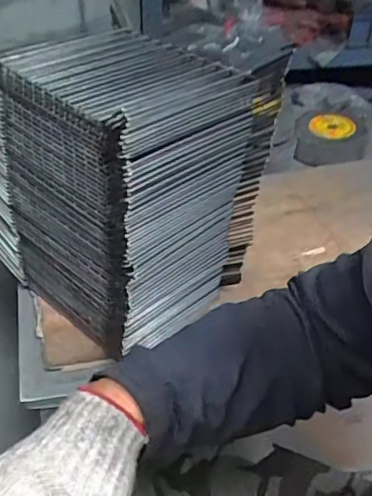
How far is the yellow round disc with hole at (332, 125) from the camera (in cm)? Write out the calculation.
Opposite edges: (308, 126), (357, 126)
Actual size ~ 10.2 cm
Size in pixels = 357 - 308 = 49 px
Focal length ~ 540 px
Depth = focal length * actual size / size in pixels = 540 * 10.2 / 49 = 112.4 cm
